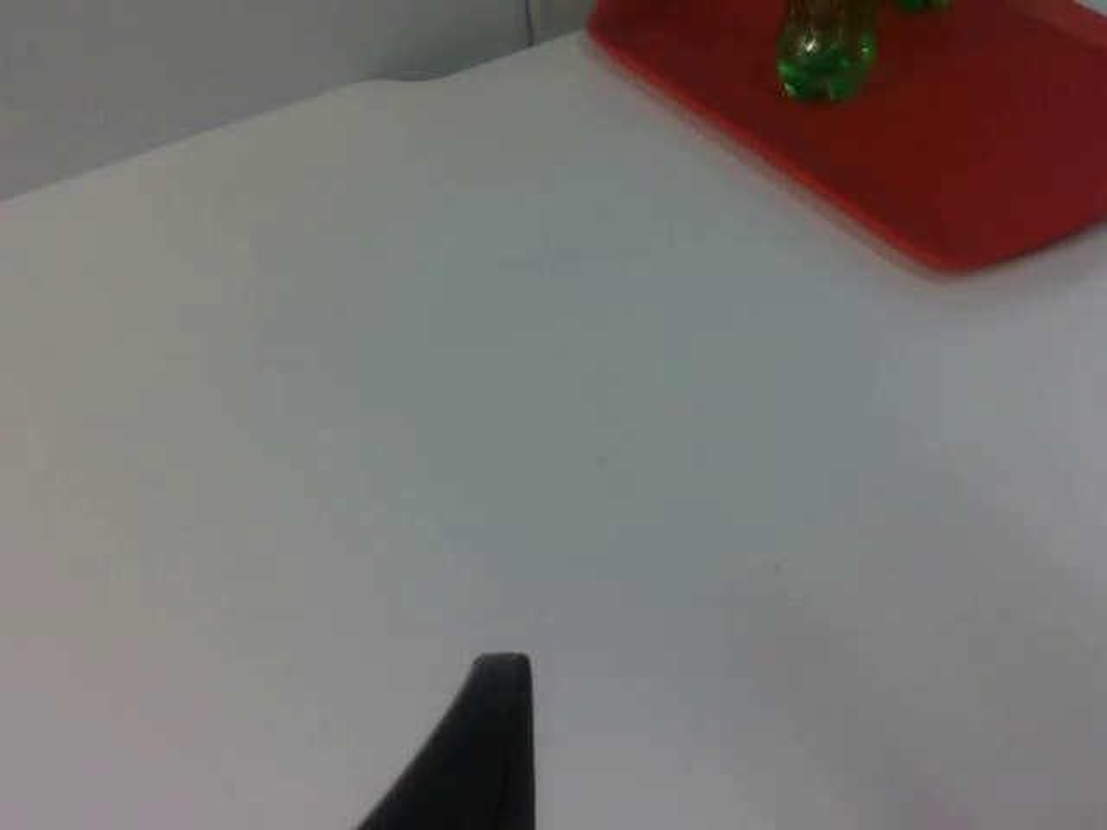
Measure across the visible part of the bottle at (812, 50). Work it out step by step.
True size ≈ 6.0 cm
Opposite edges: (777, 50), (876, 50)
Size in pixels = 876 - 777 = 99 px
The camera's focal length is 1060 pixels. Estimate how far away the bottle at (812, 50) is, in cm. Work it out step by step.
Depth = focal length × true size / size in pixels = 1060 × 6.0 / 99 = 64.2 cm
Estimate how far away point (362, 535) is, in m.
0.486
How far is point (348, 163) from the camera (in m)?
0.681
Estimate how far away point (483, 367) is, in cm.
55.1
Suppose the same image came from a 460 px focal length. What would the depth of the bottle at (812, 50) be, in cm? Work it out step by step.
Depth = focal length × true size / size in pixels = 460 × 6.0 / 99 = 27.9 cm
